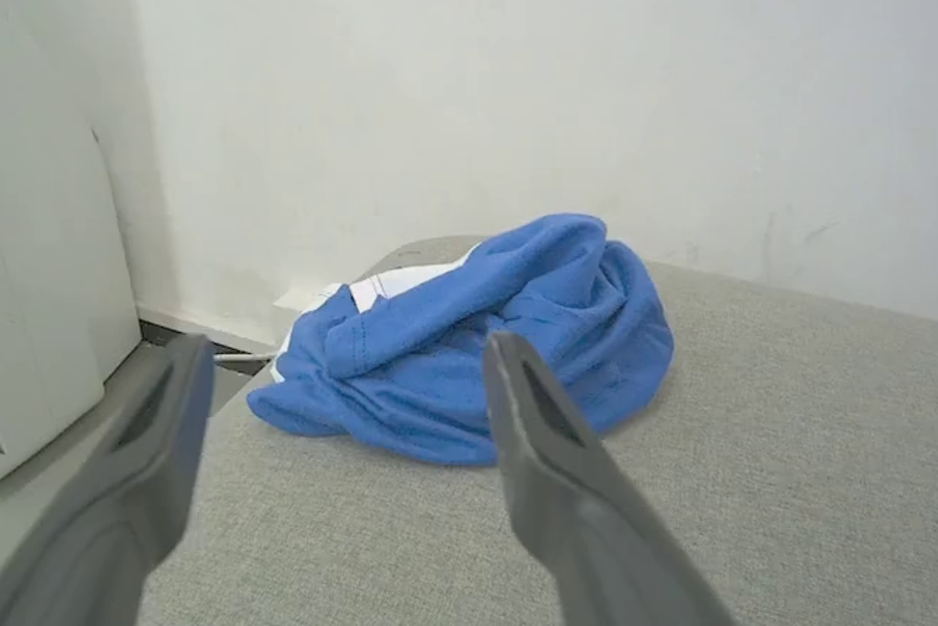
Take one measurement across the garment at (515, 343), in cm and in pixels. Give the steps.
Real size ≈ 19.7 cm
Edge pixels: (277, 426), (655, 295)
Size in the image = √((655 - 277)² + (426 - 295)²) = 400 px
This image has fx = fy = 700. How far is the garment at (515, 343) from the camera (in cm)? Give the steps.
Depth = focal length · real size / size in the image = 700 · 19.7 / 400 = 34.5 cm
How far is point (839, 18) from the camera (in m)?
0.521
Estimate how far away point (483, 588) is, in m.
0.270
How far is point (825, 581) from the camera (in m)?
0.257
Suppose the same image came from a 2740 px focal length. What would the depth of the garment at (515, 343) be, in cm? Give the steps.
Depth = focal length · real size / size in the image = 2740 · 19.7 / 400 = 134.9 cm
